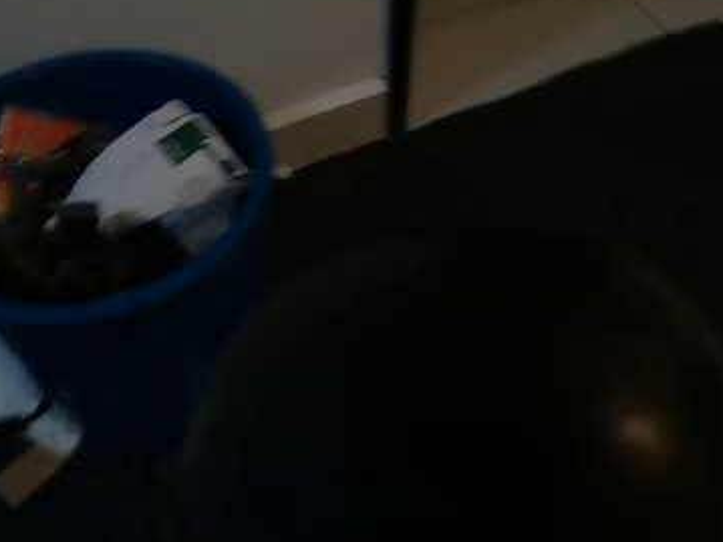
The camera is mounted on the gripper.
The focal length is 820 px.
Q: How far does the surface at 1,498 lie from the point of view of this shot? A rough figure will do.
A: Roughly 69 cm from the viewpoint.
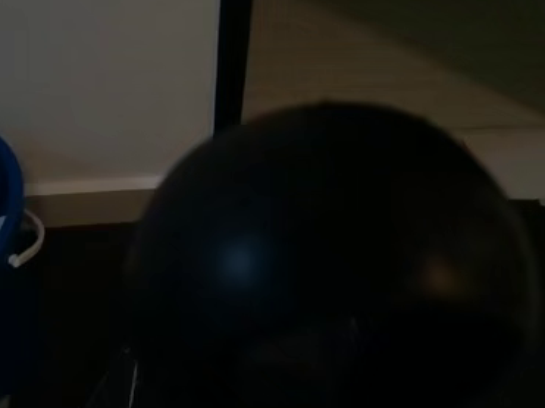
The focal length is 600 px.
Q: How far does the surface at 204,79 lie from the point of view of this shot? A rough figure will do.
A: Roughly 64 cm from the viewpoint.
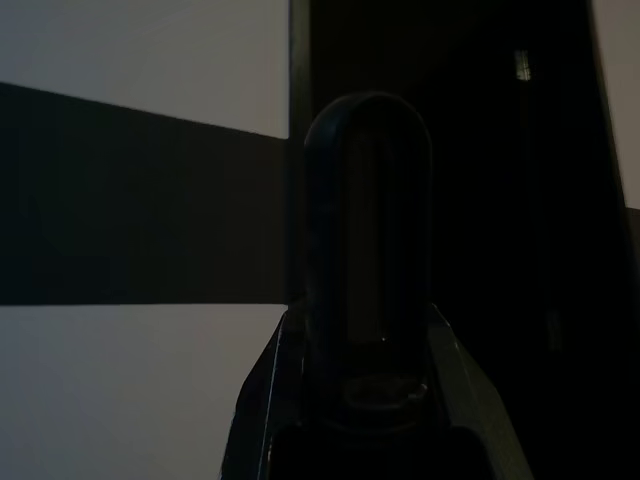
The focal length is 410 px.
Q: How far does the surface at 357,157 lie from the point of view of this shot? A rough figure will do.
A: Roughly 6 cm from the viewpoint.
